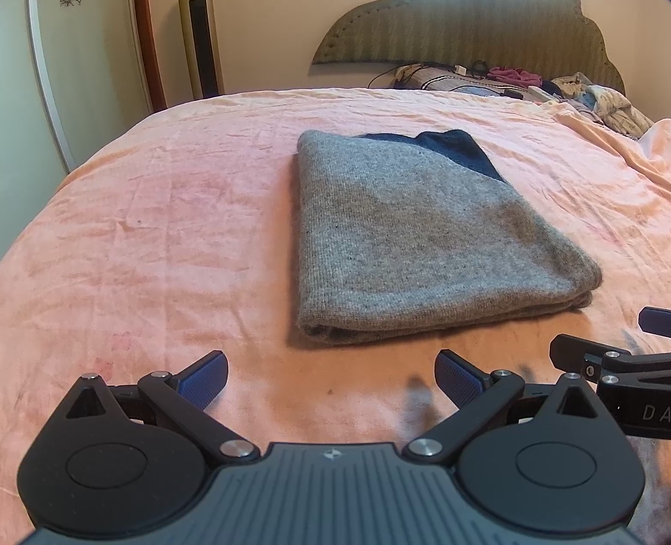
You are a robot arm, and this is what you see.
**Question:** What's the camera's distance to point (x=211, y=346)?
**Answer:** ~17.5 cm.

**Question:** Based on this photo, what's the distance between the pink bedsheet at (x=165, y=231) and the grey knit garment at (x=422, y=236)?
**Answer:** ~21.4 cm.

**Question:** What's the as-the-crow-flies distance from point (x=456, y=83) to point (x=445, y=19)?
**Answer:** ~53.6 cm.

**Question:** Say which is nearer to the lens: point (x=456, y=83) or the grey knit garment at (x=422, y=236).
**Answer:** The grey knit garment at (x=422, y=236).

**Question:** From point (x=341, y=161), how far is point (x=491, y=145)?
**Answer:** ~28.5 cm.

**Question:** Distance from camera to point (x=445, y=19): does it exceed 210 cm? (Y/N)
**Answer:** N.

